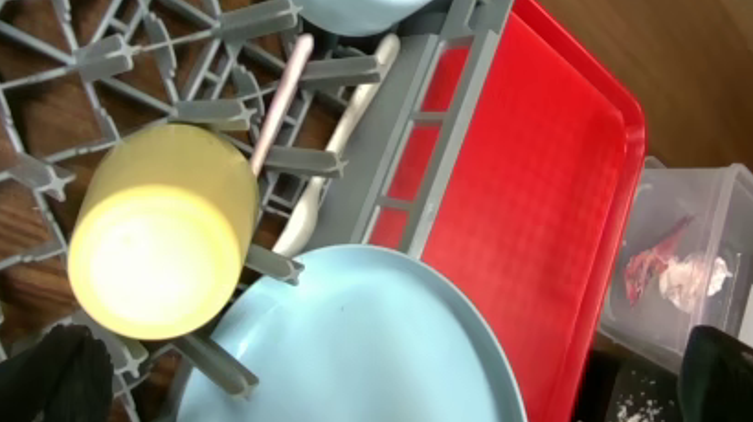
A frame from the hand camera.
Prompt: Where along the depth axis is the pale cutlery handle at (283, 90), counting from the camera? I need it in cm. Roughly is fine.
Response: 32 cm

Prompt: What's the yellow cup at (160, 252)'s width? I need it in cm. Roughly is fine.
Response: 6 cm

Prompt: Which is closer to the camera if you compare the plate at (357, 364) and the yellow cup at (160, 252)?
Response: The yellow cup

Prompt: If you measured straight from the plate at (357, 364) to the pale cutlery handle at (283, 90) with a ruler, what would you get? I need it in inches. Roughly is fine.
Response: 6 in

